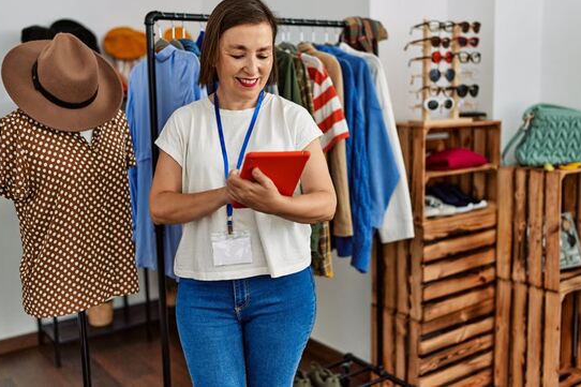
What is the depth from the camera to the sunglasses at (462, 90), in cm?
261.1
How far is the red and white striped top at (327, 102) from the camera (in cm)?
219.1
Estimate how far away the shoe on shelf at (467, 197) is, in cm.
274.3
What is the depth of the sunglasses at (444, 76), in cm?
261.1
